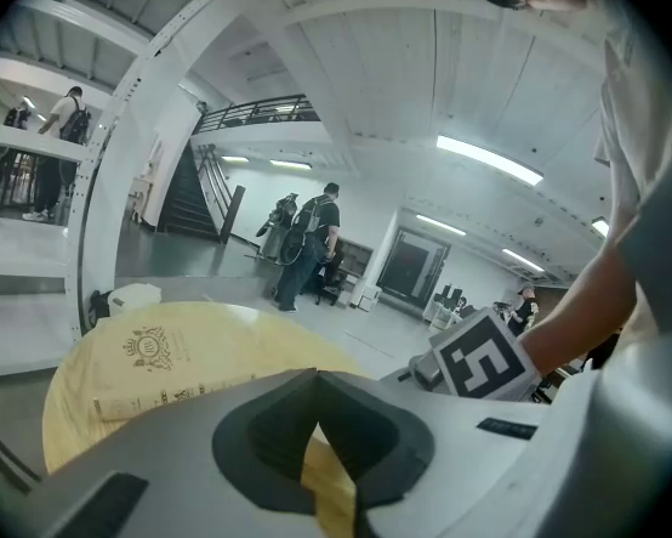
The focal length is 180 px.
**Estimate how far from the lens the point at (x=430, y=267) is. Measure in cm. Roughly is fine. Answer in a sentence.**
It's roughly 593 cm from the lens.

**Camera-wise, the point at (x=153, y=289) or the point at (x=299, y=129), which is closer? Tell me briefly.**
Looks like the point at (x=153, y=289).

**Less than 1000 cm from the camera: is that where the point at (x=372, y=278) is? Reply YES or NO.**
YES

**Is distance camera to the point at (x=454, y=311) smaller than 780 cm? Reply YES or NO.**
YES

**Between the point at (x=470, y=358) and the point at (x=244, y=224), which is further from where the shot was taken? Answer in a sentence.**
The point at (x=244, y=224) is further away.

